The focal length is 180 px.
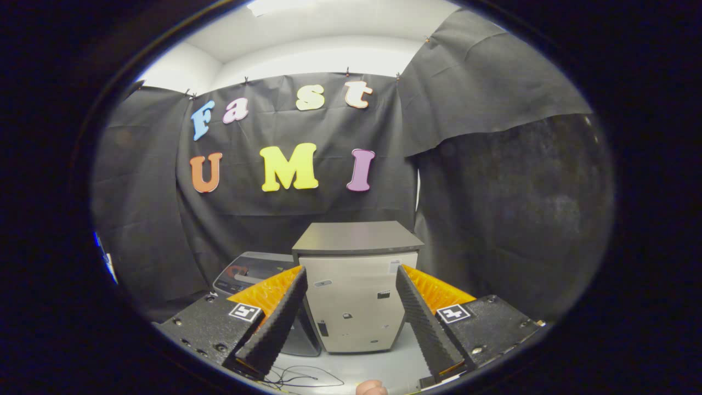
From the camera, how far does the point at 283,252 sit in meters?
1.072

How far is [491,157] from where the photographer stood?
50.0cm

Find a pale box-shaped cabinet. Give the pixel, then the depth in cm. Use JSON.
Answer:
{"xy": [356, 306], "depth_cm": 52.3}

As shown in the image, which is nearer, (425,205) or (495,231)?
(495,231)

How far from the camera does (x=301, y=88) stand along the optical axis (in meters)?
1.003

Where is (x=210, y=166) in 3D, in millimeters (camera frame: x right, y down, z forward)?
(-1059, -277, 934)

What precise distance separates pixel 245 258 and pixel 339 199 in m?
0.697

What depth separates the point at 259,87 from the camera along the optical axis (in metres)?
0.923

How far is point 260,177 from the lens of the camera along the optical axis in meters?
1.013

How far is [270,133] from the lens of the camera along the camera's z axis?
39.01 inches

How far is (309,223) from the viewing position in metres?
1.088

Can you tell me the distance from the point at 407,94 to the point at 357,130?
1.583 feet

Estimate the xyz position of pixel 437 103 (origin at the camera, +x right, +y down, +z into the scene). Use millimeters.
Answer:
(392, -525, 657)

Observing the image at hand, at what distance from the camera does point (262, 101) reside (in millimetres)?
950

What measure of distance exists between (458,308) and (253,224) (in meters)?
1.223

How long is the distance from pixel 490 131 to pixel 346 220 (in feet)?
3.201

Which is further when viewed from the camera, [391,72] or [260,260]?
[391,72]

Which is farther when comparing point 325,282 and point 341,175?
point 341,175

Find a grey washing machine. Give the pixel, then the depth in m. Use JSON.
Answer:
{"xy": [250, 272], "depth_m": 0.636}
